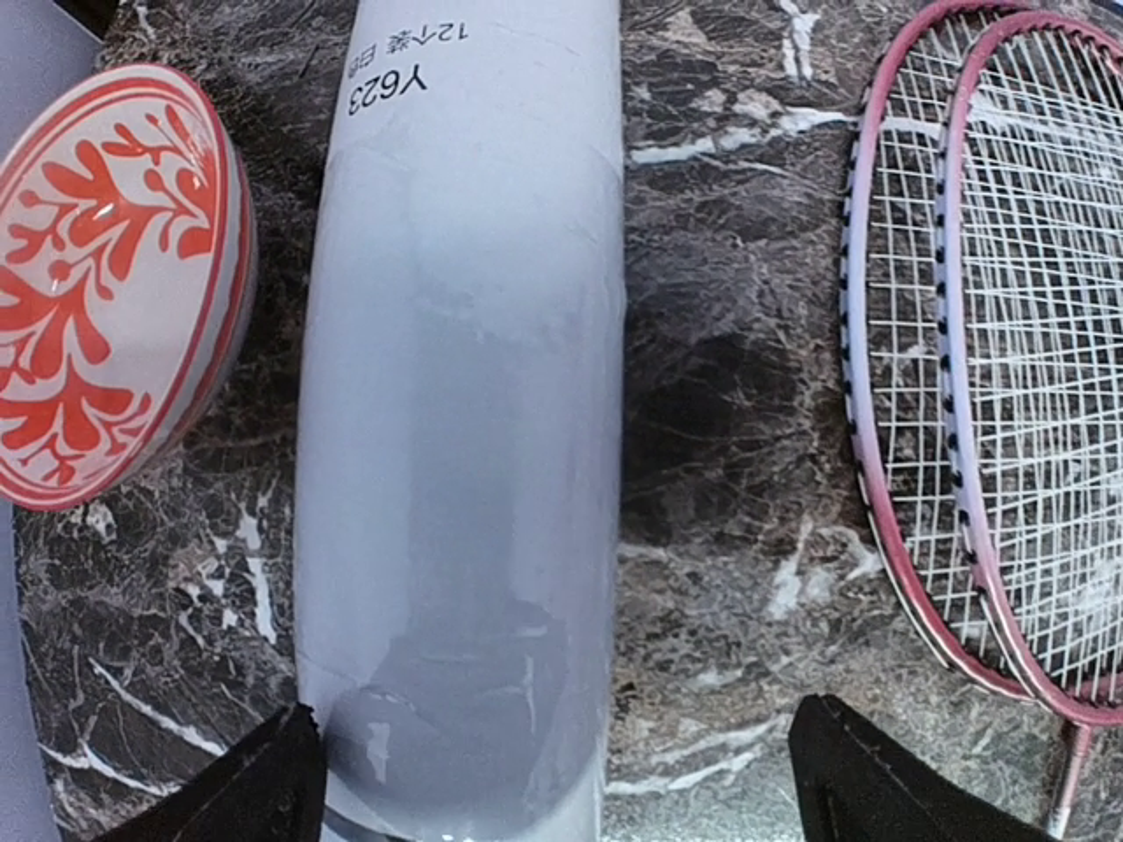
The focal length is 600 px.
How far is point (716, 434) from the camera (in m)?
0.150
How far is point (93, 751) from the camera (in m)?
0.165
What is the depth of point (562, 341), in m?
0.095
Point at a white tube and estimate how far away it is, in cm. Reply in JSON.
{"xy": [458, 456], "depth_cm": 8.9}
